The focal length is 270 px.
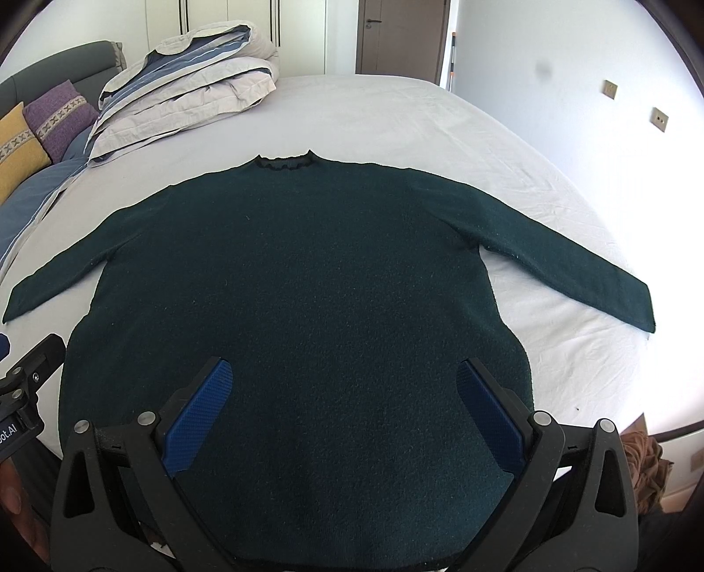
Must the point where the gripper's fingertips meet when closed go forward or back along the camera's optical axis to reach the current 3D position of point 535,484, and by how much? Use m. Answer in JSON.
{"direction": "back", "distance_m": 0.087}

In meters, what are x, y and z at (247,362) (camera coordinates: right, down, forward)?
(-0.083, 0.059, 0.209)

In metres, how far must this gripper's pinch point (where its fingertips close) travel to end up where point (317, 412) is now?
0.084

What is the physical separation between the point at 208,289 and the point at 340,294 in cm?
13.3

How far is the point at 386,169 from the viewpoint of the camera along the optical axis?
0.405m

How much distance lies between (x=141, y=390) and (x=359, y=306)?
8.53 inches

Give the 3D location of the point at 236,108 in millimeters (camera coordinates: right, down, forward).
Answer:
(-323, -523, 613)

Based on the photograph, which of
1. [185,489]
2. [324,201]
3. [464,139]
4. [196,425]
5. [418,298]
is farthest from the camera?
[464,139]

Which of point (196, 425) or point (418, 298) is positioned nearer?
point (196, 425)

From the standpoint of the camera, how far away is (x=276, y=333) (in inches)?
8.94

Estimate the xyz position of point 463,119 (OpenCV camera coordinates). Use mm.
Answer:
(348, -517, 656)

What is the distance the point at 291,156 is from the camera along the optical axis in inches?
17.66

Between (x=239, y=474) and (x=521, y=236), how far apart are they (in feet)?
1.362

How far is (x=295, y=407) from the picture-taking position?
0.190 meters

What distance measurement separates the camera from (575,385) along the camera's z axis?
20.3cm

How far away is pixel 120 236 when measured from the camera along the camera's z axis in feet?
0.996

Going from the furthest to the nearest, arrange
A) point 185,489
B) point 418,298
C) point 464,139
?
point 464,139 > point 418,298 > point 185,489

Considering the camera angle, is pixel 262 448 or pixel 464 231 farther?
pixel 464 231

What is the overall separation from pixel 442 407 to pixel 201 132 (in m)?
0.794

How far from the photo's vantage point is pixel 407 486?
15.6 centimetres

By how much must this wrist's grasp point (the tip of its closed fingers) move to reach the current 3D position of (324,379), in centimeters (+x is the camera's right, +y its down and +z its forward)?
(-1.9, 3.2, 7.6)

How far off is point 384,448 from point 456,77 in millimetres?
2729

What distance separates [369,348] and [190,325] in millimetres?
165

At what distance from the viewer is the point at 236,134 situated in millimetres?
534

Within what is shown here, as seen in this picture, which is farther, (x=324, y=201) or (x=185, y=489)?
(x=324, y=201)

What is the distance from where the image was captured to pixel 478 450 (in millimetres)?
170

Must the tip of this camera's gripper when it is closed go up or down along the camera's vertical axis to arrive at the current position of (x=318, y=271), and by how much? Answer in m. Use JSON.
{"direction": "up", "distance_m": 0.055}
